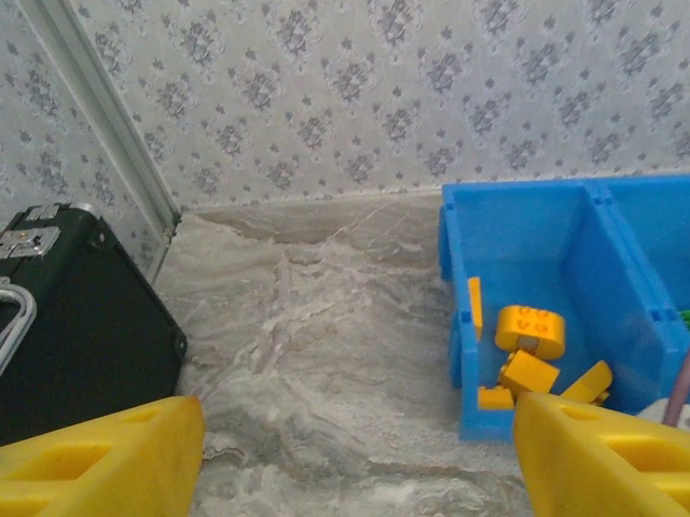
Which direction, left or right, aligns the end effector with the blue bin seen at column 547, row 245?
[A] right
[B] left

A

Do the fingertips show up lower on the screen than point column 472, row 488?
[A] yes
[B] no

B

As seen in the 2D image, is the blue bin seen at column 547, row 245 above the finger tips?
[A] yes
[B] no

A

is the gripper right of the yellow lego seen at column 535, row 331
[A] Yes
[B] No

B

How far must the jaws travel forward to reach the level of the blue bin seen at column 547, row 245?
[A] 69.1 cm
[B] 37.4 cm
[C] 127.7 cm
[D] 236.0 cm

B

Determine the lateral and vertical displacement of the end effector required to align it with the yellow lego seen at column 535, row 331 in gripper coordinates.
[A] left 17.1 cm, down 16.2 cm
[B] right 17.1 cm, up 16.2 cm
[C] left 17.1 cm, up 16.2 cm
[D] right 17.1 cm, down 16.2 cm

D

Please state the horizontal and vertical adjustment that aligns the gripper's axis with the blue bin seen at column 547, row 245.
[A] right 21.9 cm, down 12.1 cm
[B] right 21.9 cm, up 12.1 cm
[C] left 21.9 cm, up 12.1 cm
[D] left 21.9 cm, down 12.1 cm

A

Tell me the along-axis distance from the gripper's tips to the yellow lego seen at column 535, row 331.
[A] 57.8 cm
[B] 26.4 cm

B

